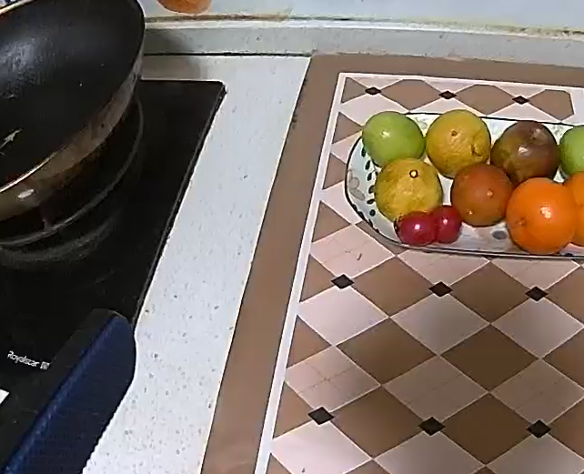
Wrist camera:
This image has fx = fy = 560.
In this image, the depth of the surface at (184, 339) is roughly 474 mm.
The surface at (307, 386) has a depth from the camera of 437 mm.
From the surface at (285, 397) to the surface at (19, 294) it is 285 mm.
From the camera's viewpoint, the closer of the surface at (285, 397) and the surface at (38, 36) is the surface at (285, 397).
Relative to the camera, the surface at (394, 6) sits at a depth of 593 mm.
The distance from the camera to the surface at (154, 350) comes out to 472 mm.
